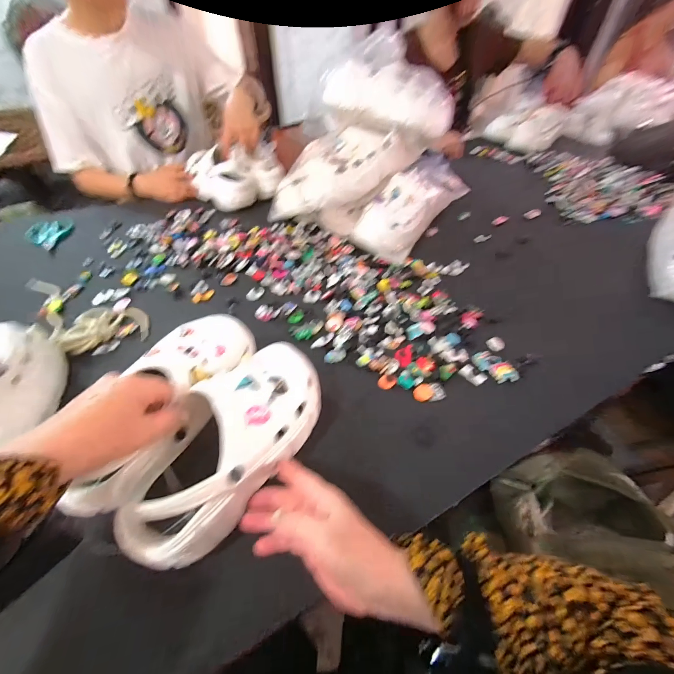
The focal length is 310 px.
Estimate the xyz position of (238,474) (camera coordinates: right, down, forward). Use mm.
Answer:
(-95, 132, 296)

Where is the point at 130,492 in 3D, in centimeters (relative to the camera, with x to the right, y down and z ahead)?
(-19.3, 14.5, 28.8)

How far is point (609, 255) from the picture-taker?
0.639 metres

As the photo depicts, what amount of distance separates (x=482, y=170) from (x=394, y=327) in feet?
3.254

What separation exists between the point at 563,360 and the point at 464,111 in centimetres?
129.3

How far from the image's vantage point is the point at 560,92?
3.938ft

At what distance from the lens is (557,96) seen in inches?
47.12

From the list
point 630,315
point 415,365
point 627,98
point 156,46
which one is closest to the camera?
point 415,365

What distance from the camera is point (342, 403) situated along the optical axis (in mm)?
444

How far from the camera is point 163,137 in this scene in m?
0.912

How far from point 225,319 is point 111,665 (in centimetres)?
39.5

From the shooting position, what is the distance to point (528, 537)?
0.624 meters

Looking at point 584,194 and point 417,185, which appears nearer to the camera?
point 417,185

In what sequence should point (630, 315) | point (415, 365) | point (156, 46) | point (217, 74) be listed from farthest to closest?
point (217, 74), point (156, 46), point (630, 315), point (415, 365)

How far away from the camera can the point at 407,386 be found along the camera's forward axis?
44.8cm

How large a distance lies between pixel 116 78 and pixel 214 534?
1107 mm

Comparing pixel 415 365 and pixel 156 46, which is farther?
pixel 156 46

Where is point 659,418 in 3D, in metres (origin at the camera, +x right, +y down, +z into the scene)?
(1.242, 0.313, 1.189)

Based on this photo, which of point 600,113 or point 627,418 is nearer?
point 627,418

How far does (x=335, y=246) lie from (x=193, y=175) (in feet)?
1.529

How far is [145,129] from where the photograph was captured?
0.876 meters

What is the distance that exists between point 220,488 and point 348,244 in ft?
1.815

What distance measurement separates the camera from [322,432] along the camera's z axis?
1.365 ft
